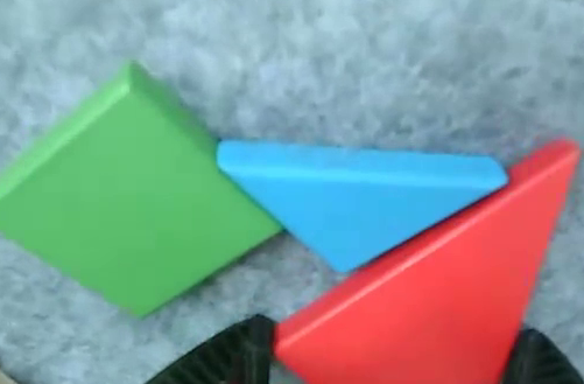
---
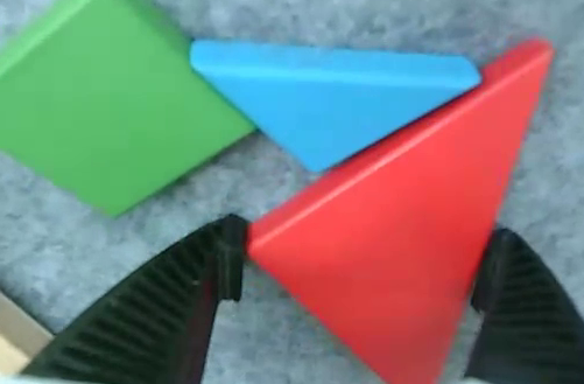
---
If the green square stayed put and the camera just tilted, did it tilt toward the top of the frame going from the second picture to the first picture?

yes

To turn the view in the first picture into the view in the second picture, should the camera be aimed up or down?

down

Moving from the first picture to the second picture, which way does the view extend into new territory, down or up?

down

